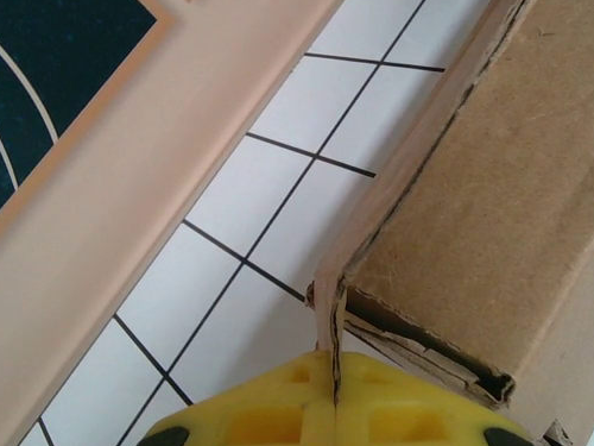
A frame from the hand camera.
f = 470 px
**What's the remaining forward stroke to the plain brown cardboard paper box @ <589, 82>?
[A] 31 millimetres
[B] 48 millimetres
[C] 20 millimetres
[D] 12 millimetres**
B

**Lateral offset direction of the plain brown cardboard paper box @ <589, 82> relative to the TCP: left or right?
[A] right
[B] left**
A

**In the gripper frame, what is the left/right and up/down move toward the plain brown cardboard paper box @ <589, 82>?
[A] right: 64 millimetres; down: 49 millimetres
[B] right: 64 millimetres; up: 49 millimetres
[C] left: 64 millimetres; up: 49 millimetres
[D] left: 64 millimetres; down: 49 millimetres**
B

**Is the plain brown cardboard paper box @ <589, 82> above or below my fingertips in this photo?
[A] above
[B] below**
A

